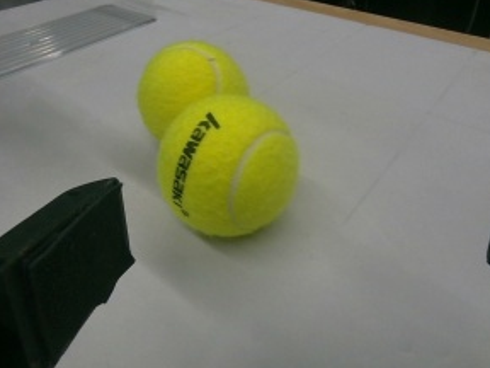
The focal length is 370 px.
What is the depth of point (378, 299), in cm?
16.3
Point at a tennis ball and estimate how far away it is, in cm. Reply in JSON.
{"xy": [228, 159], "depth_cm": 14.7}
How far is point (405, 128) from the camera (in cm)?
26.2
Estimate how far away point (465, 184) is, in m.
0.219
